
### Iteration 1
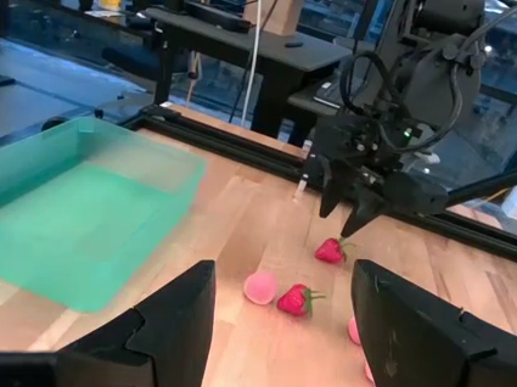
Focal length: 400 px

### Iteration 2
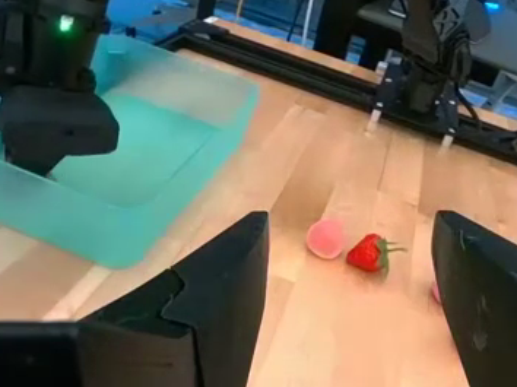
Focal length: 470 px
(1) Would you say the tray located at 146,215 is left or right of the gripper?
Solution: From what I can see, left.
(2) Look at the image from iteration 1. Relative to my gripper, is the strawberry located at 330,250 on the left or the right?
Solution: From what I can see, right.
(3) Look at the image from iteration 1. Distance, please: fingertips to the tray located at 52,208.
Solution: 415 mm away.
